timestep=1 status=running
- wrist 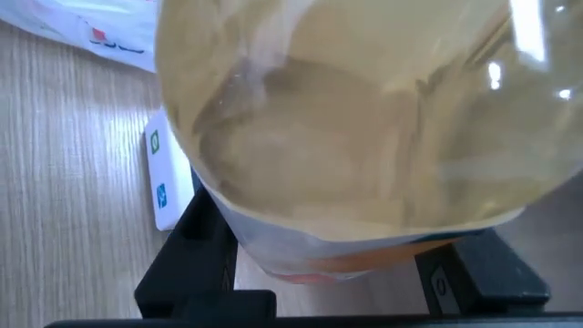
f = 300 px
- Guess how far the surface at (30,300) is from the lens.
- Approximately 19.5 centimeters
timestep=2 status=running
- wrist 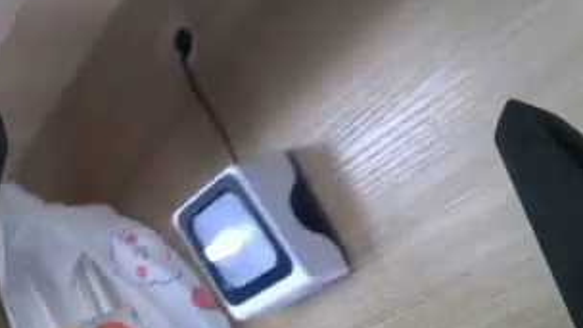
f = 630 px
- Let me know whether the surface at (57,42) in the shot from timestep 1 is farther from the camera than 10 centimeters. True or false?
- True
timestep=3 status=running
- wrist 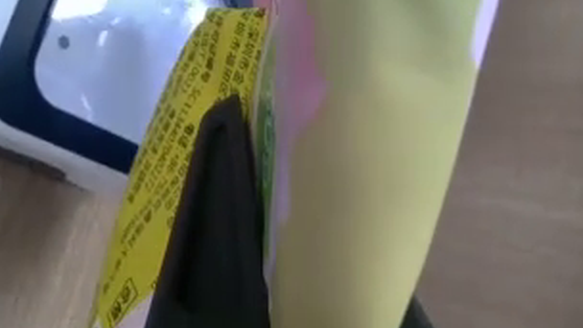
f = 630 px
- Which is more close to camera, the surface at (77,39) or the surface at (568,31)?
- The surface at (77,39)
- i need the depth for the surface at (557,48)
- Approximately 40.9 centimeters
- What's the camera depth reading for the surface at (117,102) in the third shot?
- Approximately 21.4 centimeters
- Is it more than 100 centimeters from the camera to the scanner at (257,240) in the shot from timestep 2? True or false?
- False
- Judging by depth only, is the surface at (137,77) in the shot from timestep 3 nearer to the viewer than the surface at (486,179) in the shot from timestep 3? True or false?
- True
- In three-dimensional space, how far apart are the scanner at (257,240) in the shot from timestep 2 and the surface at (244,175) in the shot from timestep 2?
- Approximately 5.3 centimeters
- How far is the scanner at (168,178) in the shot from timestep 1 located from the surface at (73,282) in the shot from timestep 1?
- Approximately 9.7 centimeters
